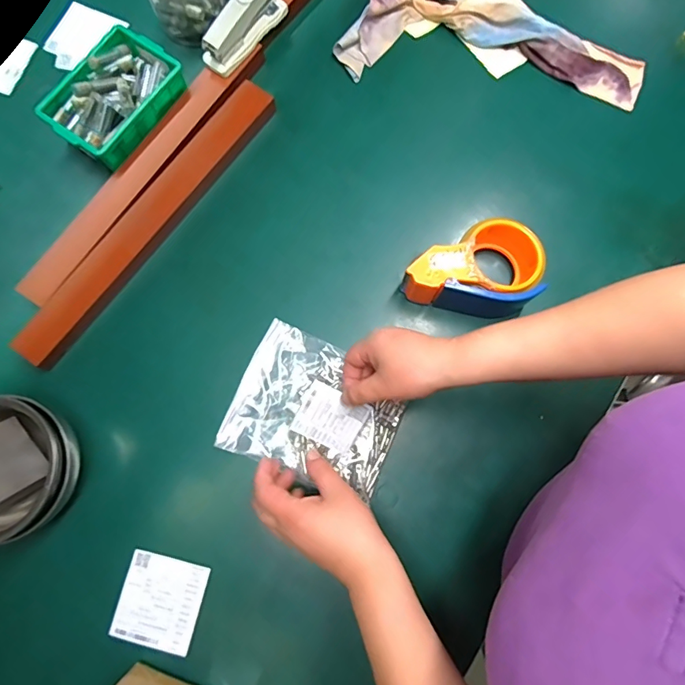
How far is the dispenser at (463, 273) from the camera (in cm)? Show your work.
Opposite edges: (406, 268), (545, 268)
True size ≈ 15.0 cm
Apparent size = 545 − 406 = 139 px
Focal length ≈ 450 px
Depth = focal length × true size ÷ apparent size = 450 × 15.0 ÷ 139 = 48.6 cm
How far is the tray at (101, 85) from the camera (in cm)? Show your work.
Opposite edges: (158, 45), (72, 145)
True size ≈ 15.2 cm
Apparent size = √((158 − 72)² + (145 − 45)²) = 132 px
Depth = focal length × true size ÷ apparent size = 450 × 15.2 ÷ 132 = 51.8 cm
